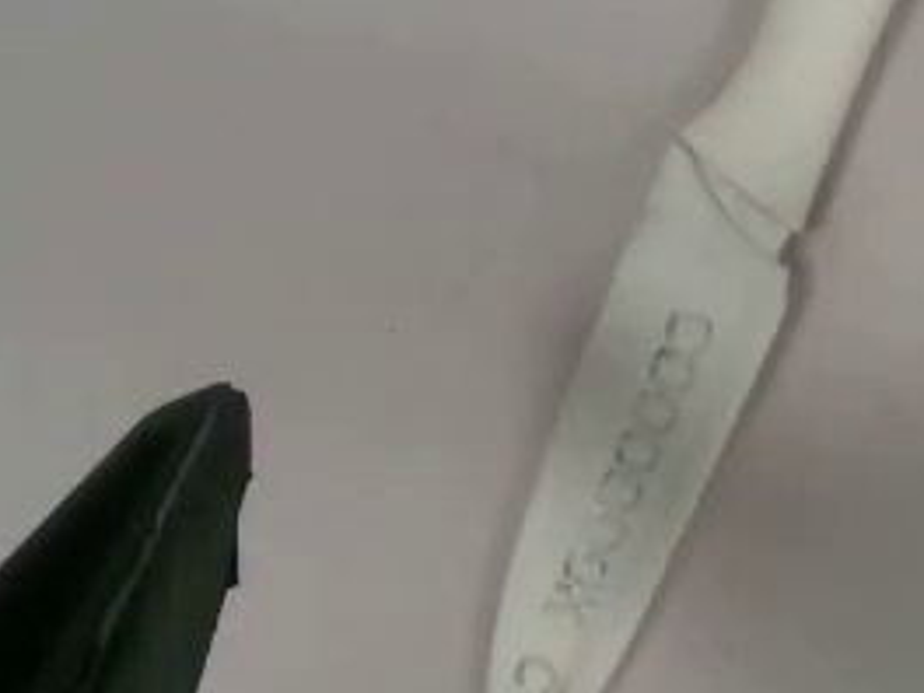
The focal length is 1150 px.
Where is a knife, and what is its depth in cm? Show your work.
Position in the image: (698, 288)
Edge pixels: (616, 268), (775, 334)
Size in pixels = sqrt((775 - 616)^2 + (334 - 268)^2) = 172 px
Real size: about 2.9 cm
Depth = focal length * real size / size in pixels = 1150 * 2.9 / 172 = 19.4 cm
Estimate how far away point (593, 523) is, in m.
0.198
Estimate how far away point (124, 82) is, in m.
0.203
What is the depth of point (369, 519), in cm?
20.7
